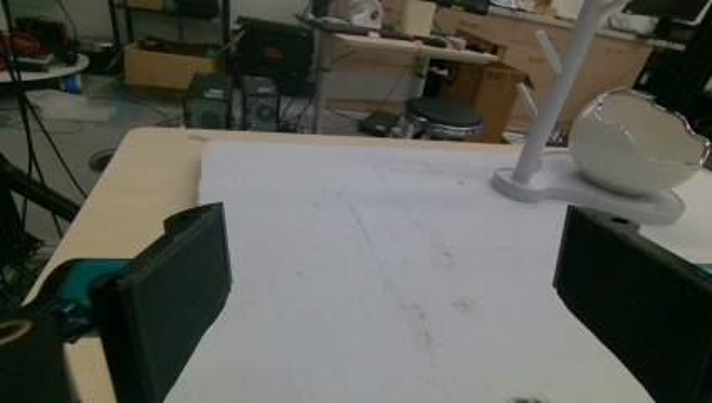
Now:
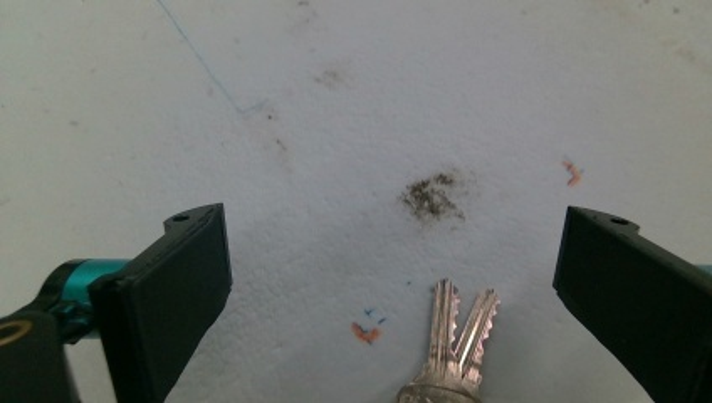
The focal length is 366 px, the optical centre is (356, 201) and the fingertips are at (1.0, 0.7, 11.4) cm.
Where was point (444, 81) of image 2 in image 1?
[539, 336]
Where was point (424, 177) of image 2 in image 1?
[525, 396]
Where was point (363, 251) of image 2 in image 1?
out of view
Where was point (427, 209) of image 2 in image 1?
out of view
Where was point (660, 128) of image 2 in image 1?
out of view
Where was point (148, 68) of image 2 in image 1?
[348, 257]
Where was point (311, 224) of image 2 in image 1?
[444, 398]
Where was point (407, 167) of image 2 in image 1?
[512, 384]
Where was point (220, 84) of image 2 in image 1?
[391, 284]
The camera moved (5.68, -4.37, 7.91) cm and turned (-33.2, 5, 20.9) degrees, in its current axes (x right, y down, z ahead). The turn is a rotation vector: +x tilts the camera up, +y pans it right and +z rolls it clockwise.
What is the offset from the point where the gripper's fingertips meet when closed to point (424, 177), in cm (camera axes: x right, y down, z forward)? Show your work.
In image 1: (525, 396)
Lens distortion: small
Without the rotation = (525, 396) rotated by (33.2, -5, -20.9) degrees = (492, 112)
Shift in x = 492 − 424 = 68 px
Pixels from centre = 492 − 356 = 136 px
Depth = (focal length × move right − pixels from centre × move ahead) ÷ shift = (366 × 5.68 − 136 × 7.91) ÷ 68 = (2078.88 − 1075.76) ÷ 68 = 1003.12 ÷ 68 = 14.8 cm
Right of the camera = (x − centre x) × depth ÷ focal length = (424 − 356) × 14.8 ÷ 366 = 2.7 cm
Down from the camera = (y − centre y) × depth ÷ focal length = (177 − 201) × 14.8 ÷ 366 = -1.0 cm
From the fingertips = (right, down, depth) − fingertips = (2.7, -1.0, 14.8) − (1.0, 0.7, 11.4) = (1.7, -1.7, 3.4) cm
Between the fingers? no
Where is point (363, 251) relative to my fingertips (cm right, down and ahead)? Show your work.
In image 1: out of view, so can't triangulate
Estimated depth ≈ 12.9 cm
Right of the camera = (x − centre x) × depth ÷ focal length = (363 − 356) × 12.9 ÷ 366 = 0.2 cm
Down from the camera = (y − centre y) × depth ÷ focal length = (251 − 201) × 12.9 ÷ 366 = 1.8 cm
From the fingertips = (right, down, depth) − fingertips = (0.2, 1.8, 12.9) − (1.0, 0.7, 11.4) = (-0.8, 1.1, 1.5) cm
Between the fingers? maybe
